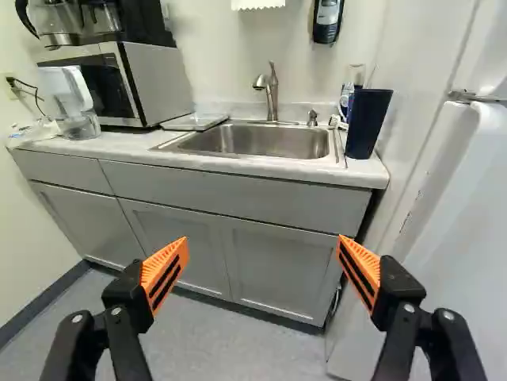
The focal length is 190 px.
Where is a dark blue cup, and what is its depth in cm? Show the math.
Pixel: (368, 122)
Opposite edges: (358, 159), (374, 89)
Size in pixels = sqrt((374 - 358)**2 + (159 - 89)**2) = 72 px
Actual size ~ 17.1 cm
Distance from the camera = focal length * actual size / size in pixels = 190 * 17.1 / 72 = 45.1 cm
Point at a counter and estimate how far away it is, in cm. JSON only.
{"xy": [127, 144], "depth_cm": 69.6}
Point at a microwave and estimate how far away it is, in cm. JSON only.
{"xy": [131, 83], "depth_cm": 70.6}
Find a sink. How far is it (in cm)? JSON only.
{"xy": [261, 142], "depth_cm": 93.5}
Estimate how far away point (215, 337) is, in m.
0.861
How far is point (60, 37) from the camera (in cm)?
72.0
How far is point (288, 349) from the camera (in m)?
0.819
